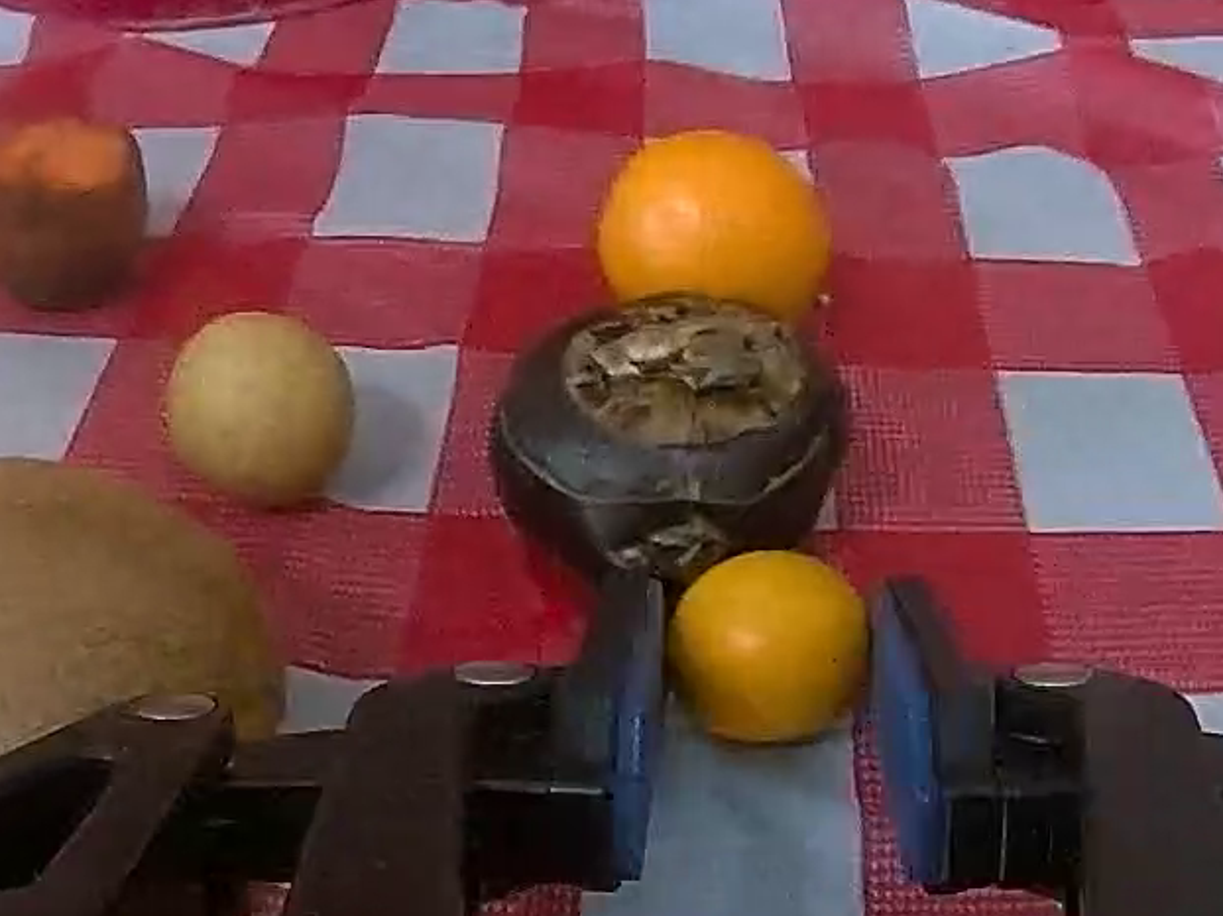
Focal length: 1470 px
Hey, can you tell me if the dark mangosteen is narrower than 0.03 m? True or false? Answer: false
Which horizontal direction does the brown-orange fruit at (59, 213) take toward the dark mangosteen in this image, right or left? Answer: right
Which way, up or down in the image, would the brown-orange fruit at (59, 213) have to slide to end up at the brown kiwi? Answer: down
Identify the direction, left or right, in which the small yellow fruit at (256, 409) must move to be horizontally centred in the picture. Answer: right
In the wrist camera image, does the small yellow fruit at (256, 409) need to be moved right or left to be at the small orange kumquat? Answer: right
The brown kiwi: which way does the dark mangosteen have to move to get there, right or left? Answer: left
